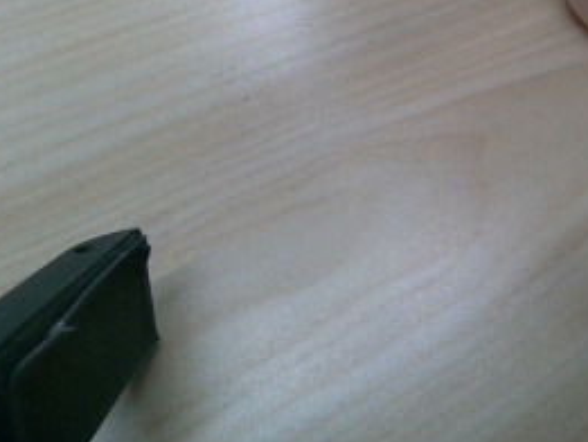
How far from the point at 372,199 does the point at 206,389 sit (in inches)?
2.07

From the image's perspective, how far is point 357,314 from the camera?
9.9 cm

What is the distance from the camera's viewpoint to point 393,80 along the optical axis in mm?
125

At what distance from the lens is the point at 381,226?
0.352 ft

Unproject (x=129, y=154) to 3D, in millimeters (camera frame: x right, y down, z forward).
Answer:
(-39, -16, 121)

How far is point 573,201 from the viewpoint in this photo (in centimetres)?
10.6

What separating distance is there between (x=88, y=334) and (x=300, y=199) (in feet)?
0.182

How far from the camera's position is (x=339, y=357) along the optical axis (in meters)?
0.096

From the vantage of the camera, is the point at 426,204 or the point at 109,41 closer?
the point at 426,204

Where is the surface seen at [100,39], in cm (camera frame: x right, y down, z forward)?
(-5.3, -5.0, 13.8)

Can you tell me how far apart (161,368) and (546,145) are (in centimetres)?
10.0

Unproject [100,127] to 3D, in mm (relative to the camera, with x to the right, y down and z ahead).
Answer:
(-47, -23, 125)

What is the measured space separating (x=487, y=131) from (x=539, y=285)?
0.130 ft

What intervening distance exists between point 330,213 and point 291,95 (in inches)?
1.38

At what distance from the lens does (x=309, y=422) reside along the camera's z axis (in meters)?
0.091

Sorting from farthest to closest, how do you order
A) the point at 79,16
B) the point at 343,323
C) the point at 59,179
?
the point at 79,16 > the point at 59,179 > the point at 343,323

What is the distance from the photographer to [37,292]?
68 millimetres

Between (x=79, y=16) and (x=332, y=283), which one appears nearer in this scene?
(x=332, y=283)

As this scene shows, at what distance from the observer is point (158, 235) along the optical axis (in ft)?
0.363

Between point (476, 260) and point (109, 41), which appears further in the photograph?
point (109, 41)

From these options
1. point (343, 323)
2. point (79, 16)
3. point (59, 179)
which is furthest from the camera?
point (79, 16)

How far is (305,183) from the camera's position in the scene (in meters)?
0.113
